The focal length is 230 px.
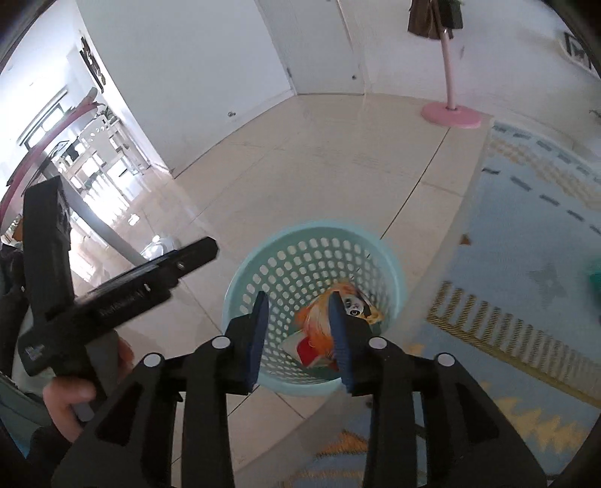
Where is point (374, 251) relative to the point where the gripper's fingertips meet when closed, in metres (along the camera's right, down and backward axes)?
(0.109, -0.025, -0.204)

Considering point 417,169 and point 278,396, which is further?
point 417,169

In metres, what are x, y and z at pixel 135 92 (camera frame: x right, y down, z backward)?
(-1.138, -1.043, -1.030)

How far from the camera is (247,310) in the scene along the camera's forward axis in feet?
1.22

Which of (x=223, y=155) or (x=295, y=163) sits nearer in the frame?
(x=295, y=163)

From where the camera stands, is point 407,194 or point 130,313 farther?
point 407,194

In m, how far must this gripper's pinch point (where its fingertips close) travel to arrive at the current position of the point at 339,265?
0.31

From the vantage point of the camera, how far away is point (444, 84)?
38.23 inches

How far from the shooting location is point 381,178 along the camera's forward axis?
2.617 feet

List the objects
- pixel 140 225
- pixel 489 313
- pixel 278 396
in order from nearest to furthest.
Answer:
pixel 489 313 → pixel 278 396 → pixel 140 225

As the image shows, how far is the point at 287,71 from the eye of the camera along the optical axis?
1.74 meters

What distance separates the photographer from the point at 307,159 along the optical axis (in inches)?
40.78

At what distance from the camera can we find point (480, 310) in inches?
4.24

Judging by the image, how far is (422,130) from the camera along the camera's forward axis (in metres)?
0.94

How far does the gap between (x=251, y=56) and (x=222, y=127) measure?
27.99 inches

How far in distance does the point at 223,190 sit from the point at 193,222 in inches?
8.74

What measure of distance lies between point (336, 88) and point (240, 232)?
1526 millimetres

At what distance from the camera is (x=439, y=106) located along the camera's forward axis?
99.8 cm

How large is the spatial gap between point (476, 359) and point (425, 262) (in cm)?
50.3

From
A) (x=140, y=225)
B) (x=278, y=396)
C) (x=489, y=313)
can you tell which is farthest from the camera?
(x=140, y=225)

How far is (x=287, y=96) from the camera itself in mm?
1901

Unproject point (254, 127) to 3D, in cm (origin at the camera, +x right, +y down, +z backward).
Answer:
(-35.0, -90.1, -160.4)

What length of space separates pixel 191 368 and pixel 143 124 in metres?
1.79

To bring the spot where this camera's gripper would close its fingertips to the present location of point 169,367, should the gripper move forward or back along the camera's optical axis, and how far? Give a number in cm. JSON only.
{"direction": "back", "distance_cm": 6.2}

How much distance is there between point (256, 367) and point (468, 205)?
0.19 meters

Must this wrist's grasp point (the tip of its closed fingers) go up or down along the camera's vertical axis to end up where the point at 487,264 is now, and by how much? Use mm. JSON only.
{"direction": "up", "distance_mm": 22}

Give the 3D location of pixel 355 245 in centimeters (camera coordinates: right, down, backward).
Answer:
(8.9, 0.2, -36.8)
